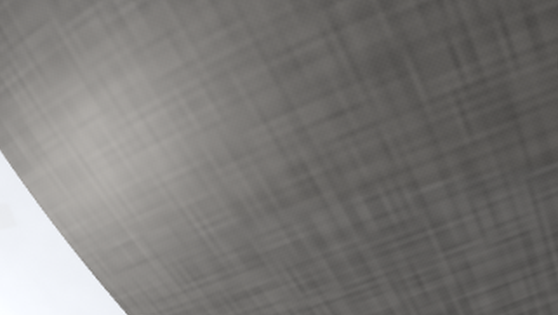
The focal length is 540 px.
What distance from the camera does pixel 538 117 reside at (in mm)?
183

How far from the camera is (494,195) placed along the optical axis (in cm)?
20.1

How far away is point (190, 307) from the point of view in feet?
0.812

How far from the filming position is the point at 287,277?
0.760ft

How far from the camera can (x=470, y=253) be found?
0.215 m
